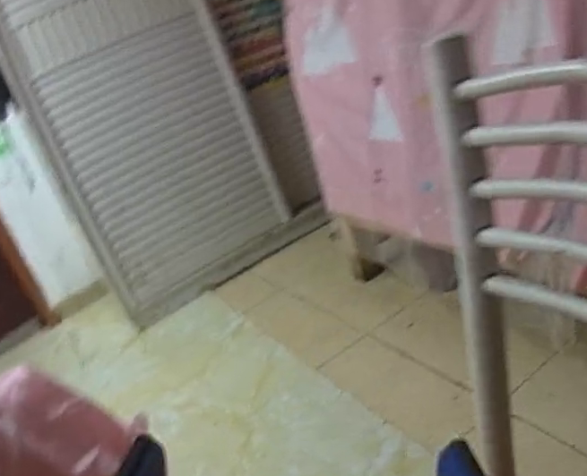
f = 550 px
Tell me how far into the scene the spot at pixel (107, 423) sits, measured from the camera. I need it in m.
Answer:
Roughly 0.379 m.
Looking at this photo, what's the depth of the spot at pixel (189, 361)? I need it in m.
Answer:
The spot at pixel (189, 361) sits about 1.743 m away.
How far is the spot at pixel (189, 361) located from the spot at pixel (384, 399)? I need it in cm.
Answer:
Estimated: 72.6 cm.
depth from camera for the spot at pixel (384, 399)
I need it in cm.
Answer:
128.1 cm from the camera.
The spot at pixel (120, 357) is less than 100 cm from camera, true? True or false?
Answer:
false
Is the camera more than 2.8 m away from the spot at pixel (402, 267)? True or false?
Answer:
false
